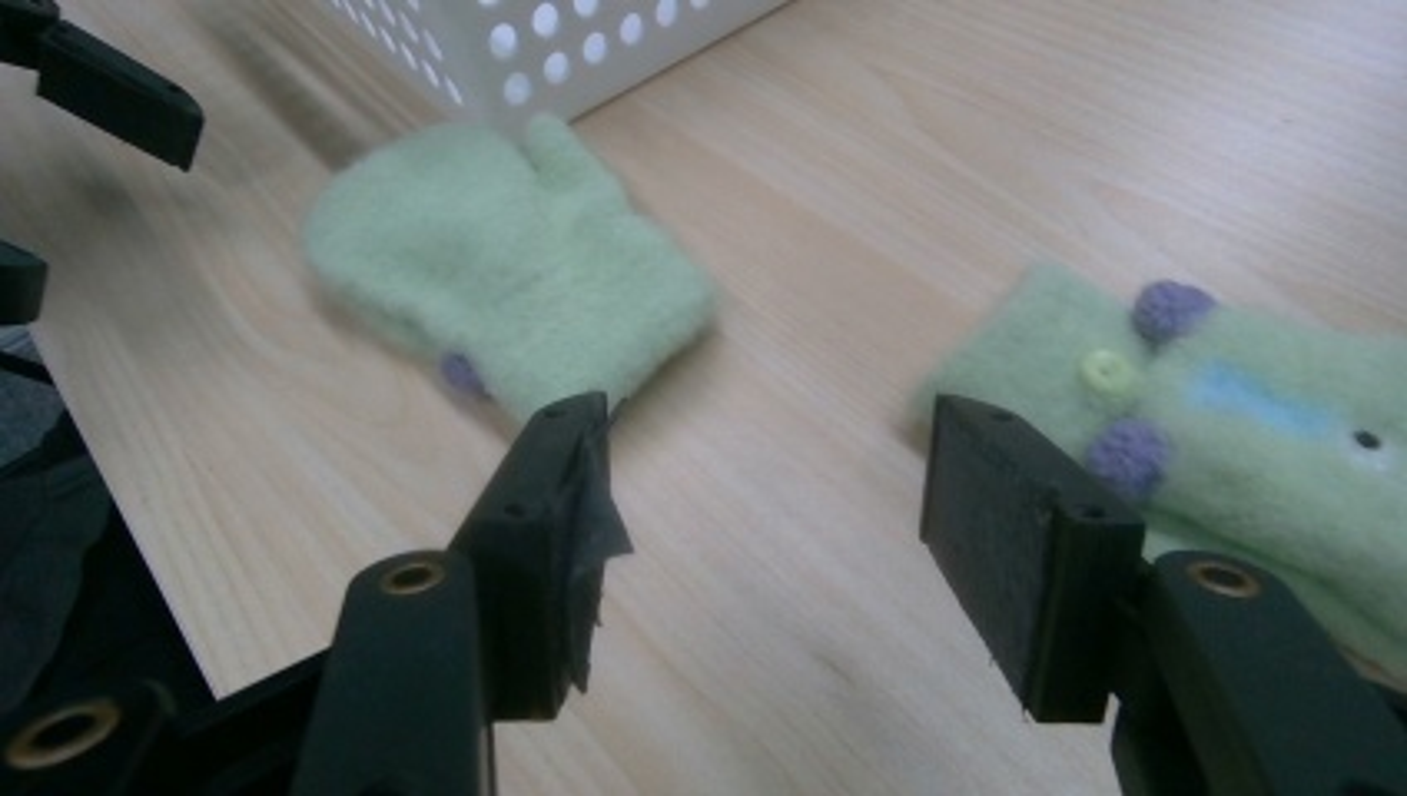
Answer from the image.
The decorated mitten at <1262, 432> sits 5.5 in from the camera.
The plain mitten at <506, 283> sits 7.0 in from the camera.
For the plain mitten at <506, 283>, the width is 2.8 in.
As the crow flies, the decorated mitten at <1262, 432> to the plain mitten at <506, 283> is 6.5 in.
